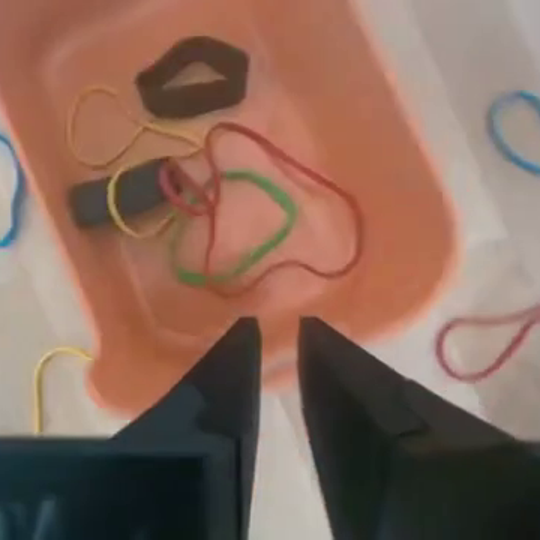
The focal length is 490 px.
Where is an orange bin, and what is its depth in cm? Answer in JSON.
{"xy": [51, 47], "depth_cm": 24.6}
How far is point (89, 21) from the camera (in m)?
0.25
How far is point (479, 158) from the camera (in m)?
0.25
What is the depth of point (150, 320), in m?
0.24
